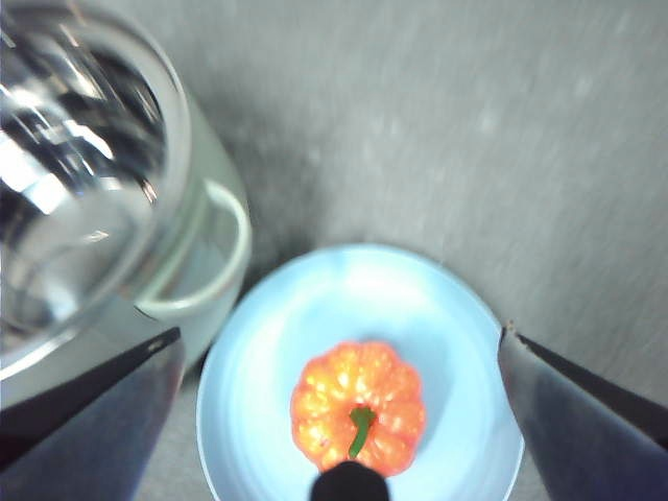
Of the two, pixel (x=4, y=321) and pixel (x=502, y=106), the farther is pixel (x=502, y=106).
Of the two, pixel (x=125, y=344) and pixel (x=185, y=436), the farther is pixel (x=185, y=436).
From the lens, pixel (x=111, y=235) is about 36 centimeters away.
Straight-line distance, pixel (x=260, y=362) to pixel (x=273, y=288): 5 centimeters.
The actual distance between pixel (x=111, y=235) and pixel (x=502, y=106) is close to 33 centimeters.
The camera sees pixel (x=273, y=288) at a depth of 33 centimeters.
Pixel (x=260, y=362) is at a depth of 32 centimeters.
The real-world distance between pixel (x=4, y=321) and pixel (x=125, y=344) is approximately 17 centimeters.
